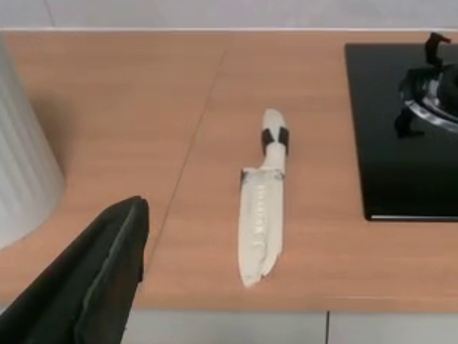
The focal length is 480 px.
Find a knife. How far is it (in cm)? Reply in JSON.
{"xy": [263, 180], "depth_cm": 47.1}
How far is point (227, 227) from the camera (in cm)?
44.6
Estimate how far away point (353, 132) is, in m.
0.561
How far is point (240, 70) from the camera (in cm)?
68.6
